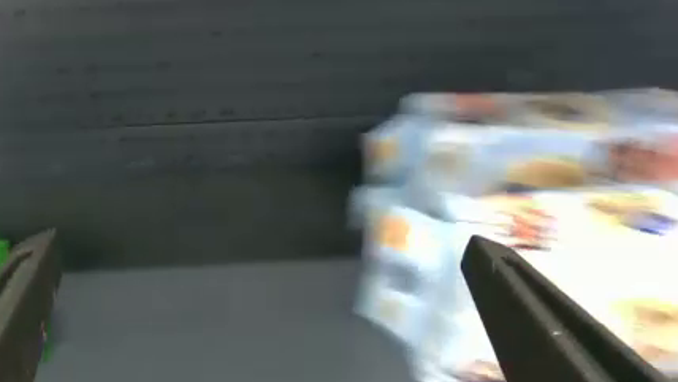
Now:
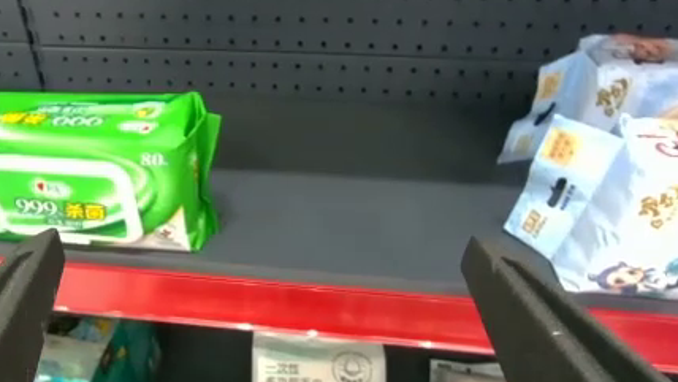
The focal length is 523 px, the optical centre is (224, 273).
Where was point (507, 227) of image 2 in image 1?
[364, 312]
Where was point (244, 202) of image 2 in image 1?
[76, 313]
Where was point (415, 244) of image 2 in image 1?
[266, 348]
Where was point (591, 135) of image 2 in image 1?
[424, 221]
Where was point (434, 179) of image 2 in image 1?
[289, 258]
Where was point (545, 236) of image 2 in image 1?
[403, 324]
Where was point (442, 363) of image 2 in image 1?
out of view
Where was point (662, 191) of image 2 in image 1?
hidden
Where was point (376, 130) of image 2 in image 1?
[229, 203]
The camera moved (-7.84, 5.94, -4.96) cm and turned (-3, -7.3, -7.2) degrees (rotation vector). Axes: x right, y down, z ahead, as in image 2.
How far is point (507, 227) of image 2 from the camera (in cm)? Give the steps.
Match in image 1: (364, 312)
Lens distortion: small
Corrected for the turn = (364, 312) rotated by (3, 7.3, 7.2) degrees = (433, 308)
Parallax in y = 308 - 227 = 81 px
Pixels from centre = 308 - 273 = 35 px
Depth = (focal length * move down - pixels from centre * move ahead) / parallax = (523 * 5.94 - 35 * (-4.96)) / 81 = (3106.62 - (-173.6)) / 81 = 3280.22 / 81 = 40.5 cm
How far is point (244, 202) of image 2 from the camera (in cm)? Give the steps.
Match in image 1: (76, 313)
Lens distortion: small
Corrected for the turn = (76, 313) rotated by (3, 7.3, 7.2) degrees = (144, 271)
Parallax in x = 144 - 244 = -100 px
Pixels from centre = 144 - 224 = -80 px
Depth = (focal length * move right - pixels from centre * move ahead) / parallax = (523 * (-7.84) - (-80) * (-4.96)) / (-100) = (-4100.32 - 396.8) / (-100) = -4497.12 / (-100) = 45.0 cm
